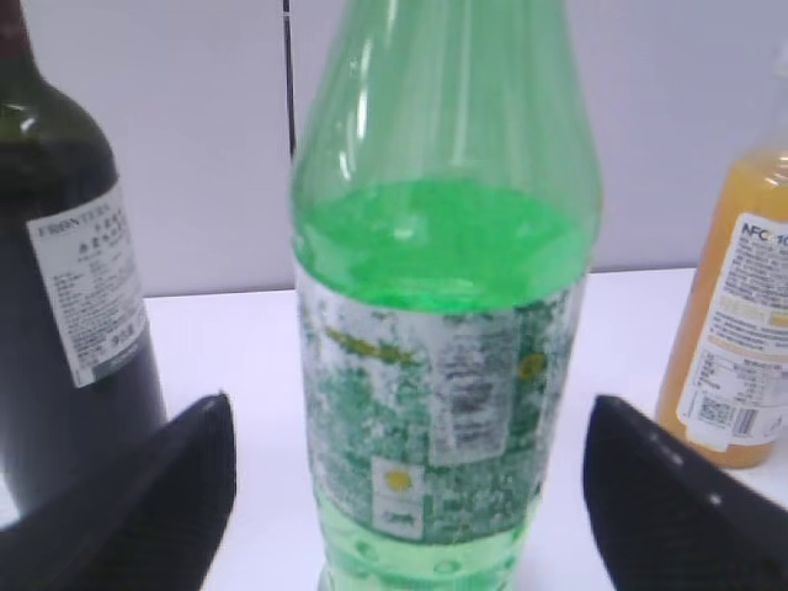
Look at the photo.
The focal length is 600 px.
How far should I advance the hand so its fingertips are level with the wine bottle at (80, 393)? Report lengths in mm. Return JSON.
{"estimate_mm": 73}
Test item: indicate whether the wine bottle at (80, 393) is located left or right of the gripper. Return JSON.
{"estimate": "left"}
